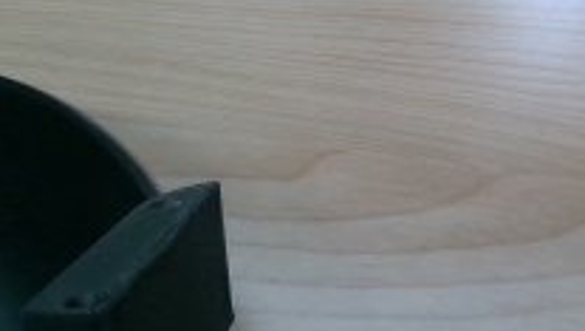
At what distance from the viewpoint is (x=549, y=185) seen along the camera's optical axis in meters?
0.175

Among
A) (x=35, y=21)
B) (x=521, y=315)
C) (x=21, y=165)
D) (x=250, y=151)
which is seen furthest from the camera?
(x=35, y=21)

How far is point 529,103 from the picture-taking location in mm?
194

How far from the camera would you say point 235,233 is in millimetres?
187

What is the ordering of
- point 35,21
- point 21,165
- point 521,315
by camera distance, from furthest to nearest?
point 35,21 > point 21,165 > point 521,315

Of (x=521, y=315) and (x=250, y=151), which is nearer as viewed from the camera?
(x=521, y=315)

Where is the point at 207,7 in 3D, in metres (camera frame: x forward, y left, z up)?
(0.248, 0.031, 0.061)

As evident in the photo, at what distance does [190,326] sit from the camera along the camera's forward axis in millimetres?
87

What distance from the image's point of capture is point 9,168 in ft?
0.590

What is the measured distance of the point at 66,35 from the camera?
25.0 centimetres

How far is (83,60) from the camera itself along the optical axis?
0.240 metres

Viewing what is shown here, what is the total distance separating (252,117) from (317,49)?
37 millimetres

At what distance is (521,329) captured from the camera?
6.00 inches

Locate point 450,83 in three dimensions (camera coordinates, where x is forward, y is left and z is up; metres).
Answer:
(0.205, -0.054, 0.028)

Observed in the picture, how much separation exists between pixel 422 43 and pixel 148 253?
6.42 inches

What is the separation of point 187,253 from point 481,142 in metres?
0.127

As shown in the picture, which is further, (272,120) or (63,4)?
(63,4)

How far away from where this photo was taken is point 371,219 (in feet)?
0.591

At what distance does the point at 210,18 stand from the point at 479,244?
0.136 m

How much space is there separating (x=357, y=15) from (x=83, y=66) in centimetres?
10.0

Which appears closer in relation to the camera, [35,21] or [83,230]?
[83,230]

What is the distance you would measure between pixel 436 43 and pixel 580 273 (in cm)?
9.9

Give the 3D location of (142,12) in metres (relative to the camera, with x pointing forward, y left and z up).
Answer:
(0.251, 0.055, 0.058)
